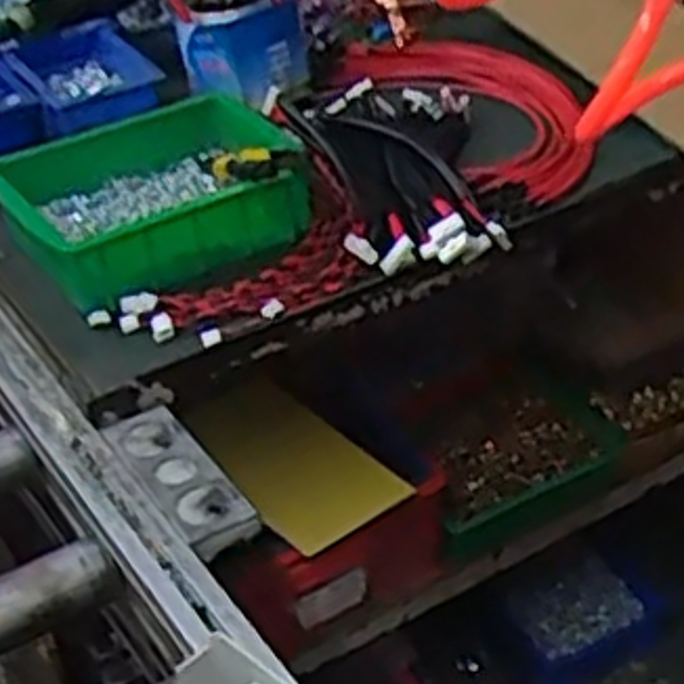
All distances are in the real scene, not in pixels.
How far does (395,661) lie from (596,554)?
344 mm

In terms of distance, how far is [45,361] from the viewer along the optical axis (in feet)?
3.374

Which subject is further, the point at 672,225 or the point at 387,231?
the point at 672,225

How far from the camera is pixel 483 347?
1.486m

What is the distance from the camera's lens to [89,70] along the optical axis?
52.85 inches

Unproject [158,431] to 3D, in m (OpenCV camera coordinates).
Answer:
(-0.137, 0.068, 0.967)

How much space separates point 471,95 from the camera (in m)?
1.328

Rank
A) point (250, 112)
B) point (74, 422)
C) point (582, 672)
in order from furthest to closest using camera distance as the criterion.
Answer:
point (582, 672)
point (250, 112)
point (74, 422)

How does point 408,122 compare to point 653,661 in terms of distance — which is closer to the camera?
point 408,122

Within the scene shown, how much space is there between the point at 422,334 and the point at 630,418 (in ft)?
0.856

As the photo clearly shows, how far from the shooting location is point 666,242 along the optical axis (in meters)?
1.524

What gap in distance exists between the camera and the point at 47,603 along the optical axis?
867 millimetres

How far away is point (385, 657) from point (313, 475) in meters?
0.322

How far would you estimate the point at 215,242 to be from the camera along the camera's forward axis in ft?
3.571

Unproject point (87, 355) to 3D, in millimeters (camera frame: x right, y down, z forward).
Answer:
(-194, 12, 996)

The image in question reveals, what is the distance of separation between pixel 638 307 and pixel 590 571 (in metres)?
0.374

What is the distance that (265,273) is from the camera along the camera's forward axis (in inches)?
42.81

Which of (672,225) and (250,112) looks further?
(672,225)

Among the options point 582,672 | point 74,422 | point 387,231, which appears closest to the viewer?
point 74,422

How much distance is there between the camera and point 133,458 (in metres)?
0.943

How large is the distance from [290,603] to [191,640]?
41.0cm

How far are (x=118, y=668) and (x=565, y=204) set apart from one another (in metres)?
0.599

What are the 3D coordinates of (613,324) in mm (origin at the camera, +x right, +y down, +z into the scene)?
(323, -21, 1513)
